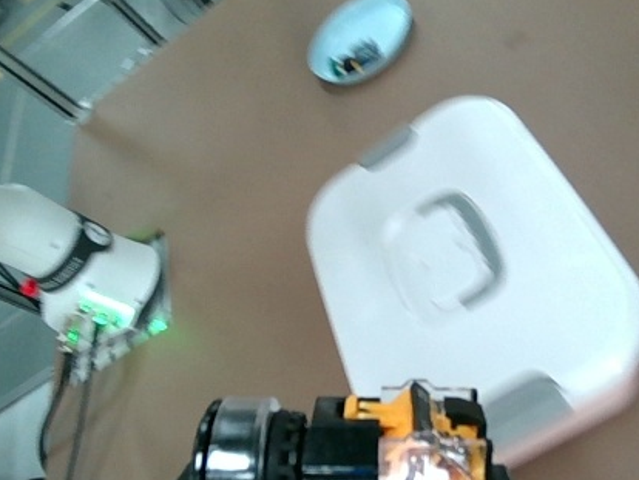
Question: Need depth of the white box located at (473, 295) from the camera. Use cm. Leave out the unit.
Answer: 46.9

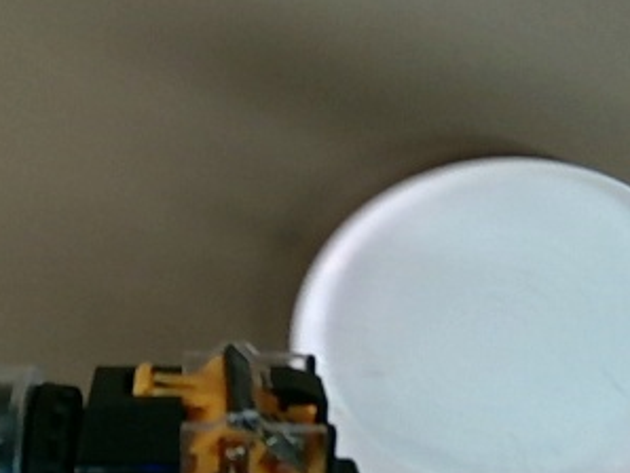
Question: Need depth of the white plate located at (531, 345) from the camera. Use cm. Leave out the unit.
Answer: 39.2

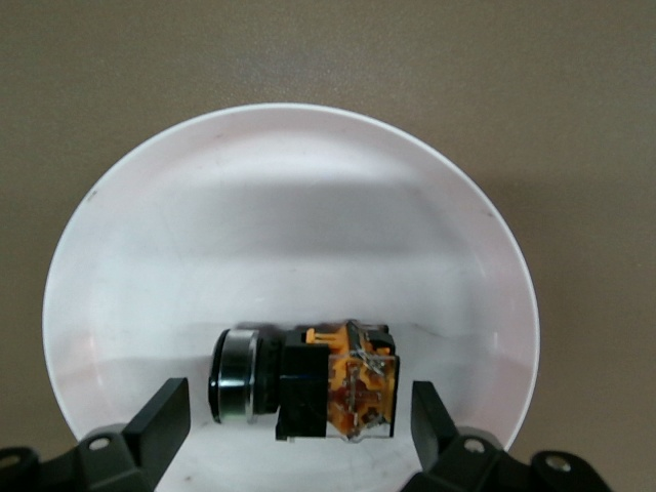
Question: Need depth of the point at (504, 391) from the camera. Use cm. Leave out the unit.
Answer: 15.9

